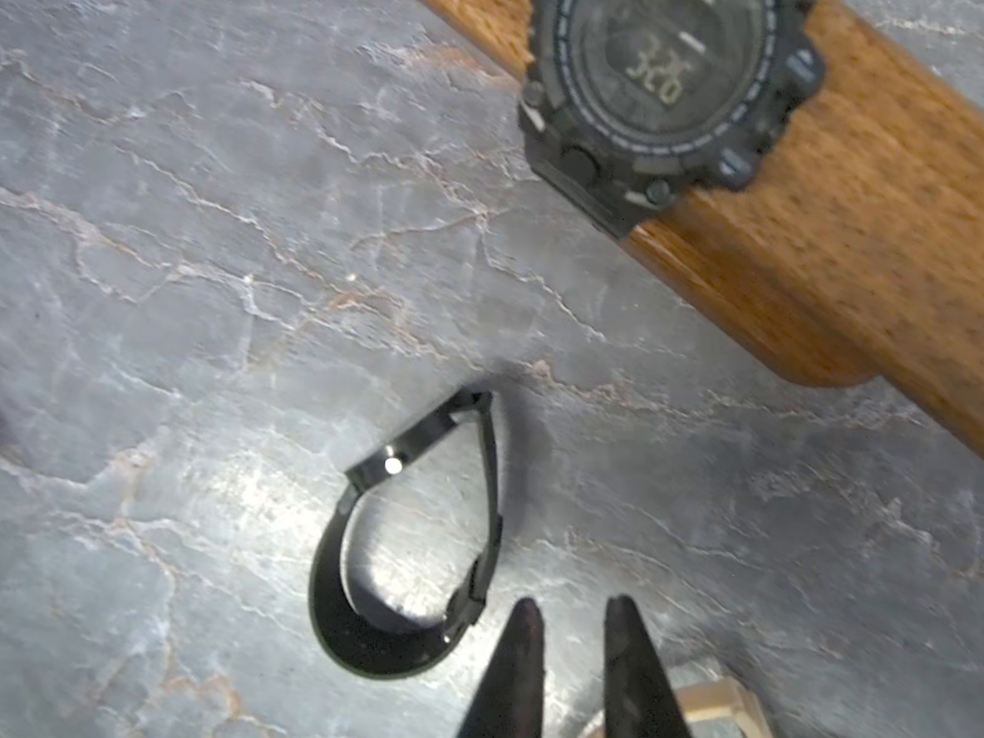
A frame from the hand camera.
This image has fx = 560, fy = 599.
What's the horizontal offset of the black perforated strap near x=379, y=653 from the tool tip in this view?
A: right: 0.057 metres B: left: 0.057 metres
Answer: B: left: 0.057 metres
I need to know whether the chunky black digital watch near x=673, y=71 is less than 0.2 metres from the hand's fingertips.
A: No B: Yes
Answer: B: Yes
Tell me whether the black perforated strap near x=379, y=653 is above or below the gripper axis in the wrist view, and how far.
A: up: 0.069 metres B: down: 0.069 metres
Answer: B: down: 0.069 metres
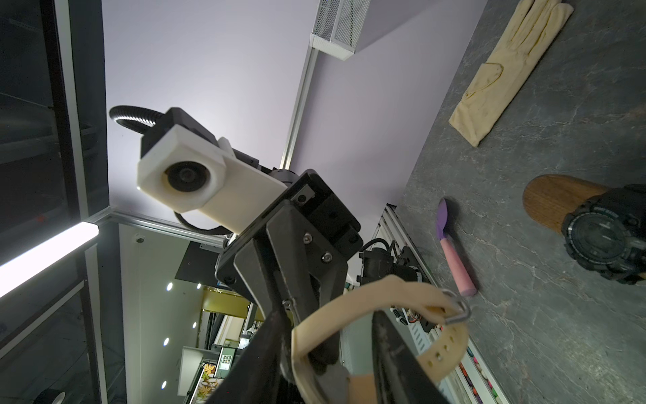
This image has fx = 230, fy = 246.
What's the horizontal offset of the beige watch near x=429, y=296 from the tool tip in this view?
A: left: 0.043 metres B: right: 0.043 metres
Answer: B: right: 0.043 metres
Tell me whether the beige watch near x=429, y=296 is above or below the gripper axis in the wrist view, and how far. (Unit: m)
Answer: Up: 0.011 metres
